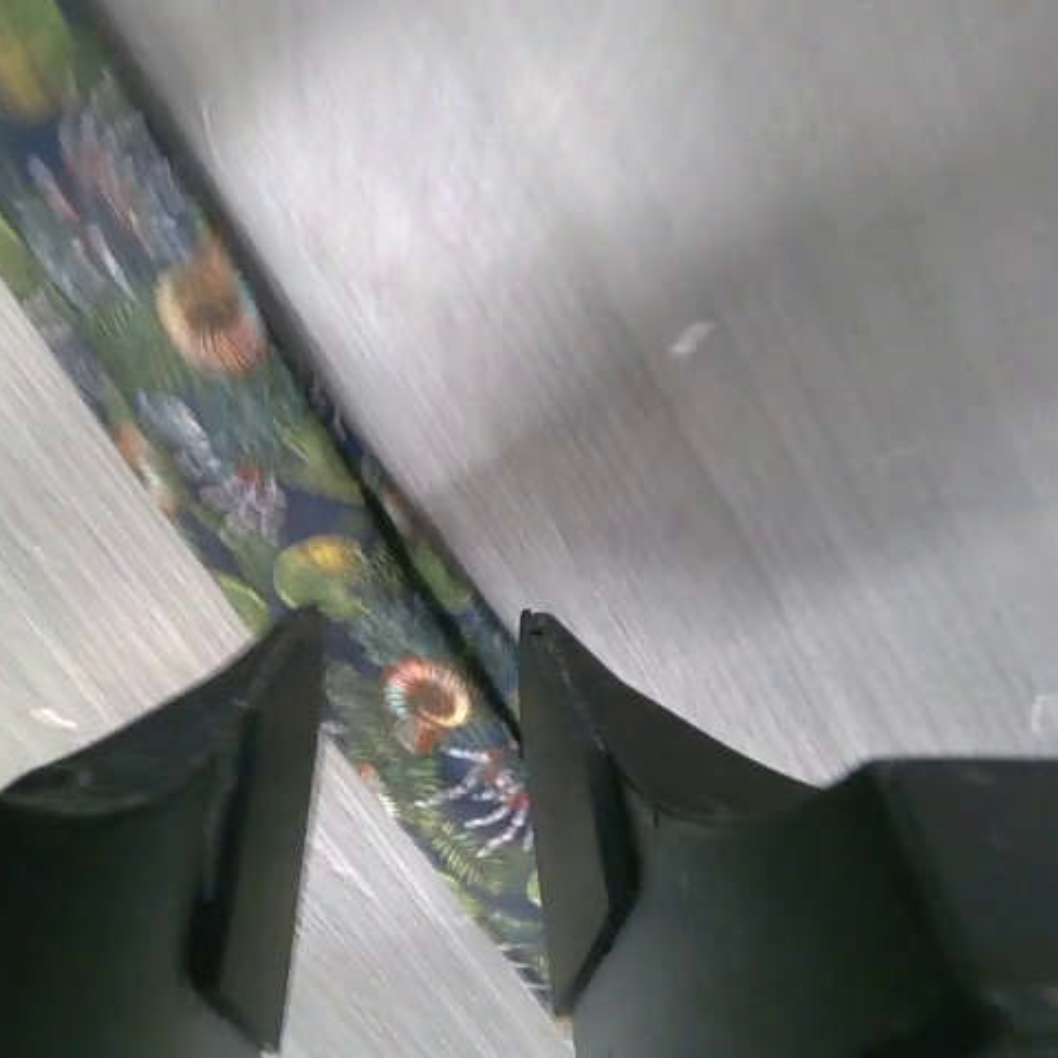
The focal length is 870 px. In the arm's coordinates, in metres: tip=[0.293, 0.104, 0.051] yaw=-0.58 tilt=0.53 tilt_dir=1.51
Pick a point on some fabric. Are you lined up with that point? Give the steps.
Fabric: pixel (3, 93)
Where the gripper would land: (466, 551)
Gap right in the picture ≈ -0.091 m
Gap up in the picture ≈ 0.085 m
Picture right, in the arm's axes = (cos(yaw), sin(yaw)) = (cos(-0.58), sin(-0.58)) = (0.836, -0.548)
Picture up, in the arm's axes = (-sin(yaw), cos(yaw)) = (0.548, 0.836)
Move = gap right × picture right + gap up × picture up = -0.091 × (0.836, -0.548) + 0.085 × (0.548, 0.836) = (-0.029, 0.121) m
Target = tip + move = (0.293, 0.104) + (-0.029, 0.121) = (0.264, 0.225) m
Length of the move = √((-0.029)² + 0.121²) = 0.124 m
Lined up (within 0.02 m)? 0.124 ≥ 0.02, so no
